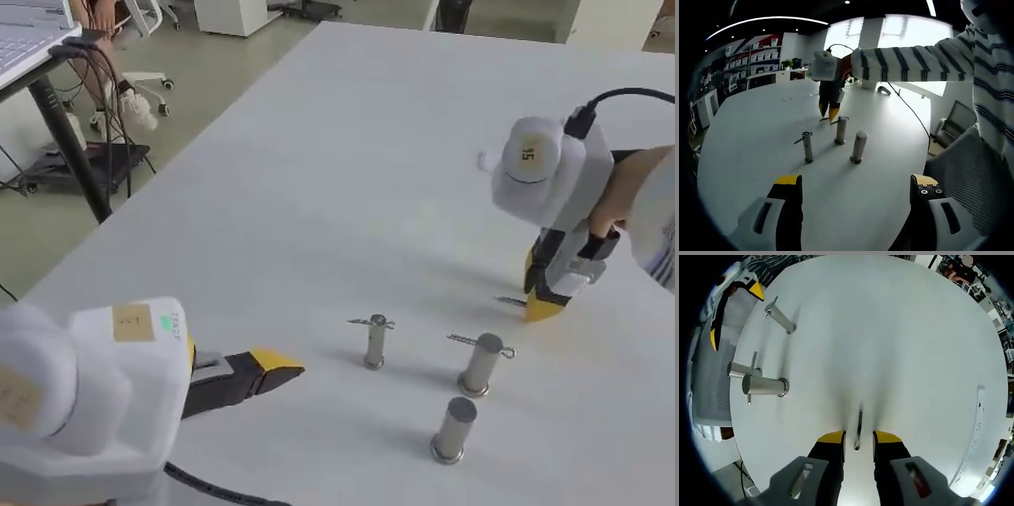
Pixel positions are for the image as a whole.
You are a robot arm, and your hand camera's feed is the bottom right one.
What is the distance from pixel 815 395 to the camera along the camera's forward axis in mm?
127

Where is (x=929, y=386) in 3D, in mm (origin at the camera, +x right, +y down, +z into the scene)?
(100, 4, 123)

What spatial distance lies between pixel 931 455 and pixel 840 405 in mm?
162

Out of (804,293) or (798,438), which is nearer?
(798,438)

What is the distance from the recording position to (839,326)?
0.440 ft

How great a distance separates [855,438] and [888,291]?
236mm

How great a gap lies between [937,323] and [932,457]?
225mm

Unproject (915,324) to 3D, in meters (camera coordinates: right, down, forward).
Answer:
(0.094, -0.089, 0.132)

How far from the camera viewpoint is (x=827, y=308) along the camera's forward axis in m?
0.138

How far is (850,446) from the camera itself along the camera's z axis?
4.71 inches

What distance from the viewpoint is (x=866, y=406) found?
0.124 metres

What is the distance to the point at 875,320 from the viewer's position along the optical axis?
0.438 feet

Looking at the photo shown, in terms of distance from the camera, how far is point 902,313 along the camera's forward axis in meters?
0.134

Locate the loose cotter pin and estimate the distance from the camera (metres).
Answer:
(859, 428), 0.121 metres

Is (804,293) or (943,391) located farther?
(804,293)

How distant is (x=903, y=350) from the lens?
128 millimetres

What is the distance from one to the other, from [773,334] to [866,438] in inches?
8.38
